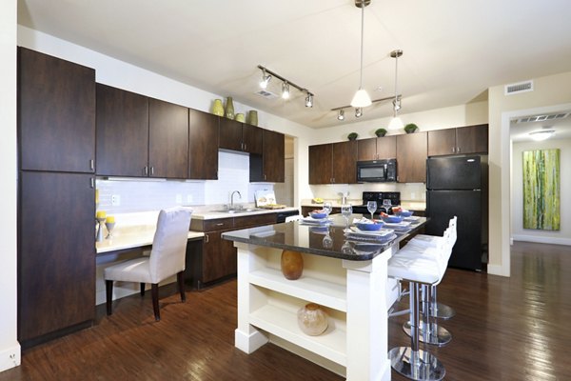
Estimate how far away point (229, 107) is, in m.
3.78
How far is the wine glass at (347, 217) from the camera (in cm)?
218.4
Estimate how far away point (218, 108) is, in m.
3.64
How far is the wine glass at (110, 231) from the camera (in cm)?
264.3
